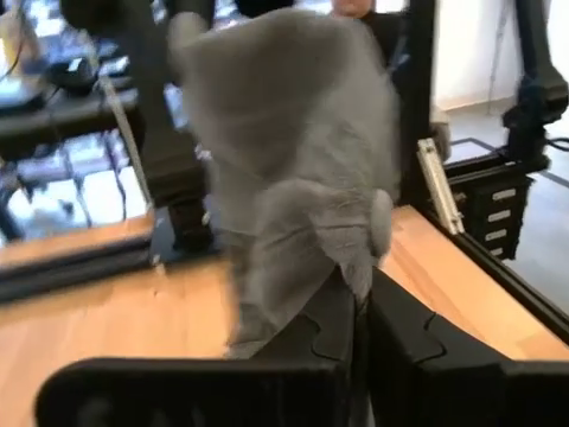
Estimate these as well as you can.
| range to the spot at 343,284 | 0.088 metres. |
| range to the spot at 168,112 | 0.506 metres. |
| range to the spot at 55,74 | 0.953 metres. |
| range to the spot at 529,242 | 1.631 metres. |
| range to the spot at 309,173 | 0.107 metres. |
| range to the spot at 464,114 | 3.028 metres. |
